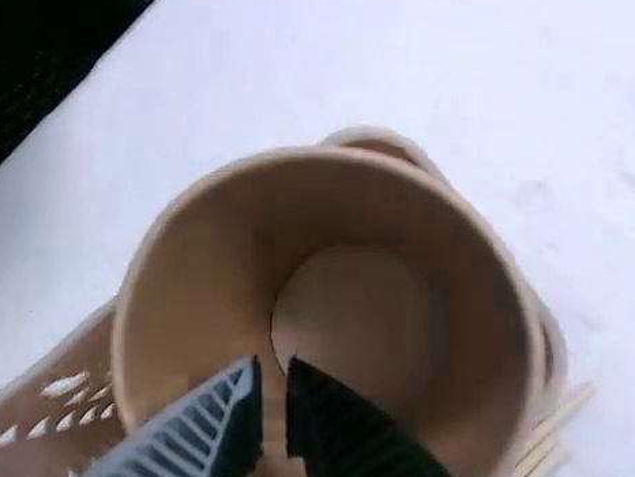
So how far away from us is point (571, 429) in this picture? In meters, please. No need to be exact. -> Its depth is about 0.26 meters.
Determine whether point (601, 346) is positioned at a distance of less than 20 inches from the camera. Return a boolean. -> True
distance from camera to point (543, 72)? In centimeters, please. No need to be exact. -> It's roughly 28 centimeters from the lens.
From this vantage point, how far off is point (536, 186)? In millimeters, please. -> Close to 275 millimeters.
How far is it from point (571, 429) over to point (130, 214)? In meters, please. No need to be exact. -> That's roughly 0.22 meters.
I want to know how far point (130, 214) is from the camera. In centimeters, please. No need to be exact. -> Depth: 30 centimeters.
